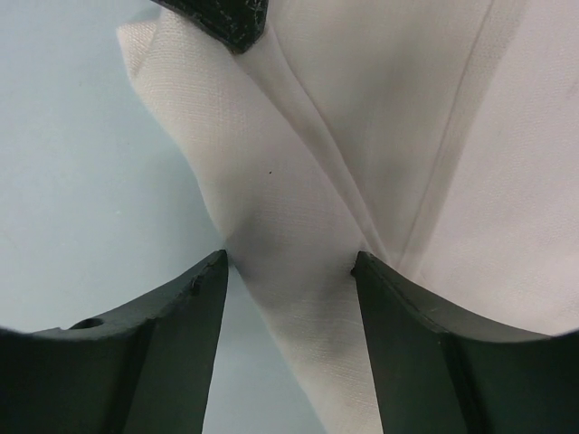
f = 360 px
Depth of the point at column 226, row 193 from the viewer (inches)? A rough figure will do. 5 inches
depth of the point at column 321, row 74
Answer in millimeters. 139 millimeters
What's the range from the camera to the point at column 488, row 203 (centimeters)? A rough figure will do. 16 centimeters
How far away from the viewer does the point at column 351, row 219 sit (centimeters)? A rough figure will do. 15 centimeters
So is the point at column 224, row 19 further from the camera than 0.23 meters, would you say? No
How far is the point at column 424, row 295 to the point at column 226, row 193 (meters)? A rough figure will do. 0.08 meters
